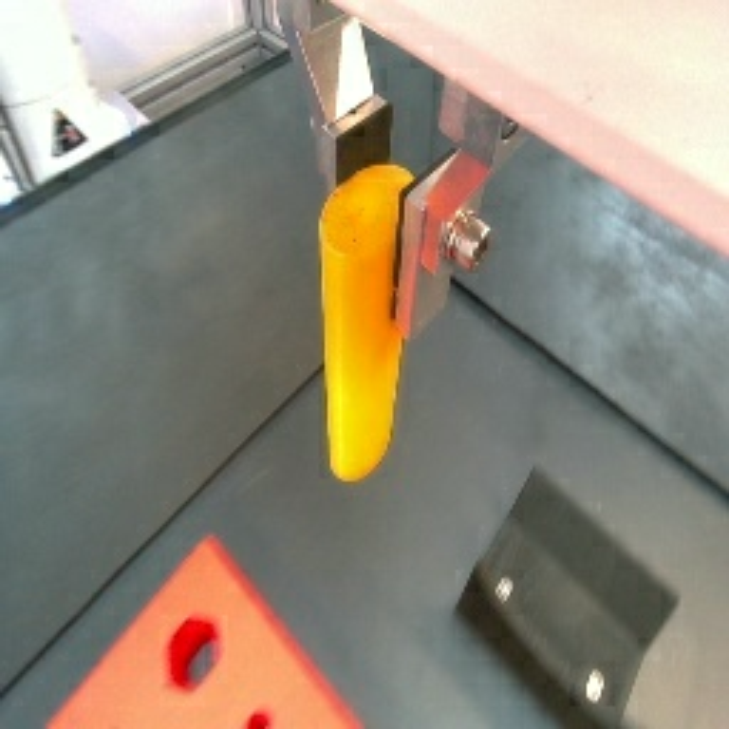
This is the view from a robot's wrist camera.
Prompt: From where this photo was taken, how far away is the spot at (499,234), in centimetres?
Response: 48.9 centimetres or so.

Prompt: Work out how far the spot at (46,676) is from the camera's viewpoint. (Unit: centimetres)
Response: The spot at (46,676) sits about 32.5 centimetres away.

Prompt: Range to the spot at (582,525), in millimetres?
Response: The spot at (582,525) sits about 350 millimetres away.

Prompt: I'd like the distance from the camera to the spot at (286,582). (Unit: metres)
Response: That's 0.359 metres.

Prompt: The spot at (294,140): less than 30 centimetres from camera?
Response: No.

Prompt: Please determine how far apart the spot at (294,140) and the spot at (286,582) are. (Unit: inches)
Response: I'd say 12.0 inches.

